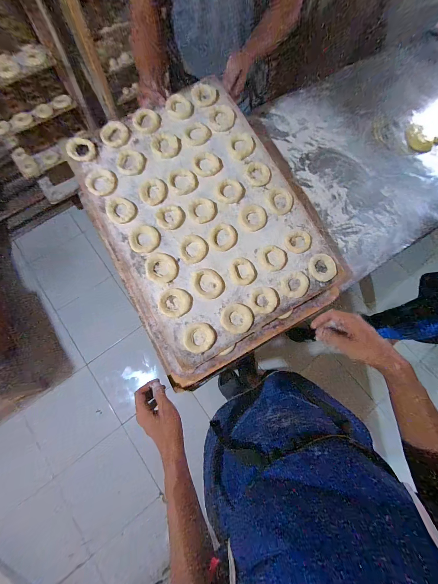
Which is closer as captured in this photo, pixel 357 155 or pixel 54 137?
pixel 357 155

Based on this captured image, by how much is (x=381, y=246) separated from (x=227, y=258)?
439mm

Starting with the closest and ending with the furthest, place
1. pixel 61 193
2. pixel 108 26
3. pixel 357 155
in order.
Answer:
pixel 357 155
pixel 108 26
pixel 61 193

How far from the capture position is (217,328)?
502 mm

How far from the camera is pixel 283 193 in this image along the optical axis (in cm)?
54.7

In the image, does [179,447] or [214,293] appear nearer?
[179,447]

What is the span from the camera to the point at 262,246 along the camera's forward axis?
0.53 meters

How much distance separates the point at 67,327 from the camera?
56.80 inches

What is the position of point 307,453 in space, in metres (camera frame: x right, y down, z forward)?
(0.175, 0.319, 0.466)

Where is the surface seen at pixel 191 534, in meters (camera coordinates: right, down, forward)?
(-0.043, 0.374, 0.364)

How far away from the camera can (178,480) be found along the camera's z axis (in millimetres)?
395

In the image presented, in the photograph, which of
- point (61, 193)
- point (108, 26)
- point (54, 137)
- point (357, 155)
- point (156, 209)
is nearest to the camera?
point (156, 209)

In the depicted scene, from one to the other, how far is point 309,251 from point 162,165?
0.39 meters

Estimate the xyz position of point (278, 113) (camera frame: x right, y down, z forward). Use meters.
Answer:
(0.198, -0.597, 0.788)

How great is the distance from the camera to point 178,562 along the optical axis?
0.34 metres

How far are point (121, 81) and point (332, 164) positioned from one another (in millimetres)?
1216

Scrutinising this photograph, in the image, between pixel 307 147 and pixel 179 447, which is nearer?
pixel 179 447

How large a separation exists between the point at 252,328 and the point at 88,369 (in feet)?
4.22

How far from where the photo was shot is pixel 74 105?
3.969ft

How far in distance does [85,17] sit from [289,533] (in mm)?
1848

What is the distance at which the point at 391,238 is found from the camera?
639 millimetres

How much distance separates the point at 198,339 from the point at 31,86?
1.46m

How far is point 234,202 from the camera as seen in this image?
548mm
